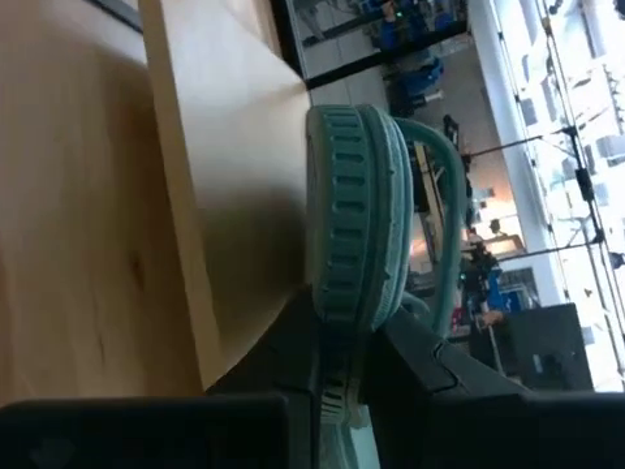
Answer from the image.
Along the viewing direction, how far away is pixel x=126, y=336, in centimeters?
Approx. 17.9 centimeters.
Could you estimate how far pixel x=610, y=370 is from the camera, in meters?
Approx. 3.746 meters.
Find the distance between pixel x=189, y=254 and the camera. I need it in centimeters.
Approx. 16.5 centimeters.
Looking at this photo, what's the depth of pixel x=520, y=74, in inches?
Approx. 158.8 inches.
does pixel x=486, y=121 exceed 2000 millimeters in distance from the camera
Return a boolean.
True
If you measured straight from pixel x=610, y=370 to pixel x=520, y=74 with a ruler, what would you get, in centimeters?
Approx. 282.1 centimeters.
